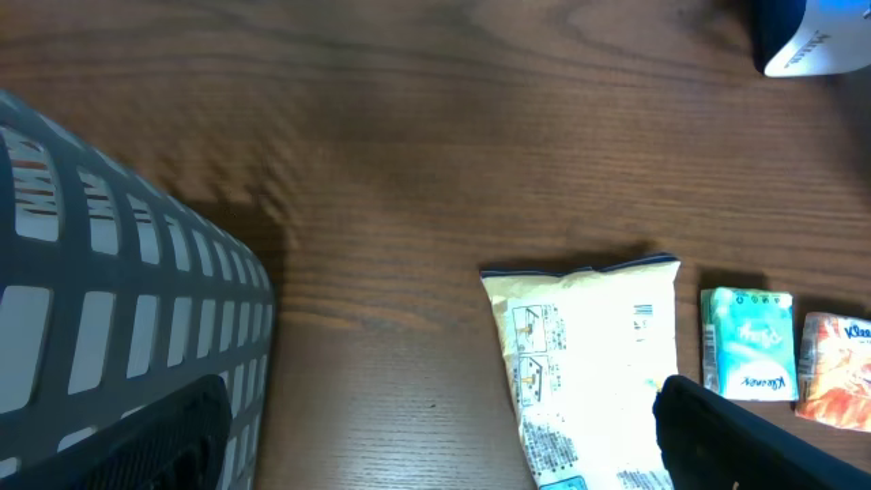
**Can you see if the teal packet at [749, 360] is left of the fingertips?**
No

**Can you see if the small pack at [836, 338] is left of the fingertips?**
No

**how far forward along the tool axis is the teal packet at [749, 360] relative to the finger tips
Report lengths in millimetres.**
Close to 158 millimetres.

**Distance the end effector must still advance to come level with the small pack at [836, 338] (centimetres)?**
I'd say 16.7 centimetres.

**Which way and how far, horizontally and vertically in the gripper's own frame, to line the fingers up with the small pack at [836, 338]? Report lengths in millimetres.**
To line the gripper up with the small pack at [836, 338] in its own frame, it should move 268 millimetres right and 113 millimetres down.

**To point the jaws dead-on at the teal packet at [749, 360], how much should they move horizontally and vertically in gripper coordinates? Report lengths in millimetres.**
Move the gripper 207 millimetres right and 124 millimetres down.

